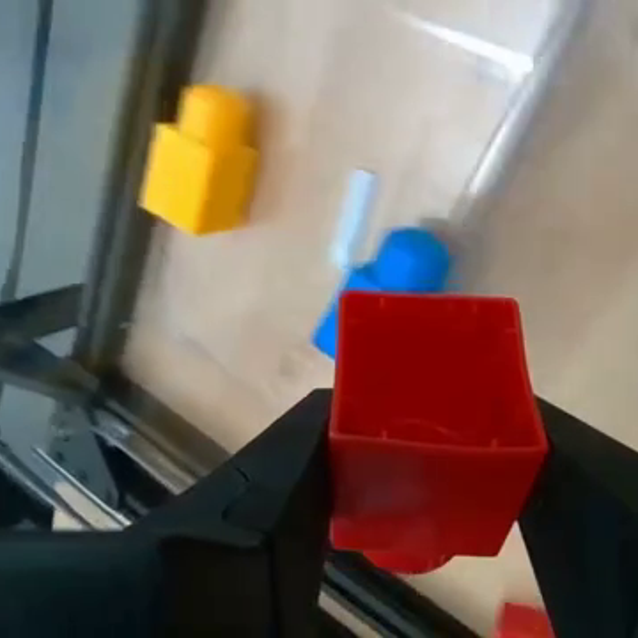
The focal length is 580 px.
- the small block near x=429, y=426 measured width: 3 centimeters
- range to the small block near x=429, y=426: 9 centimeters
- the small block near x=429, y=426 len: 5 centimeters
